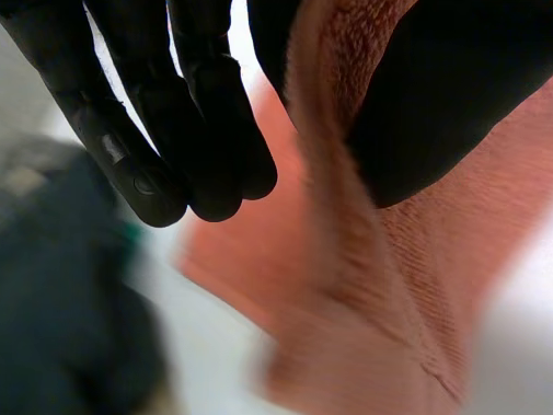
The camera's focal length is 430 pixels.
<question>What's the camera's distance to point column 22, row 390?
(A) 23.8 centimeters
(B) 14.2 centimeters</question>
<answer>(A) 23.8 centimeters</answer>
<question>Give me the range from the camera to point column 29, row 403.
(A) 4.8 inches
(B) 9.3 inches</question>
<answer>(B) 9.3 inches</answer>
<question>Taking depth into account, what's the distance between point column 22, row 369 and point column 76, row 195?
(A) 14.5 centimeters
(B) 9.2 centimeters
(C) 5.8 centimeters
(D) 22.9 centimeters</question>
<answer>(A) 14.5 centimeters</answer>
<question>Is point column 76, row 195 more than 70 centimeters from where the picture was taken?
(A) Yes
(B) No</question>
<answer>(B) No</answer>
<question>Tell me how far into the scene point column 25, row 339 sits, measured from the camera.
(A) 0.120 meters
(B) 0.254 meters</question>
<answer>(B) 0.254 meters</answer>
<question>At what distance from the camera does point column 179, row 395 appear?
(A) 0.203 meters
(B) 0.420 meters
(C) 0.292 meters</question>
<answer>(C) 0.292 meters</answer>
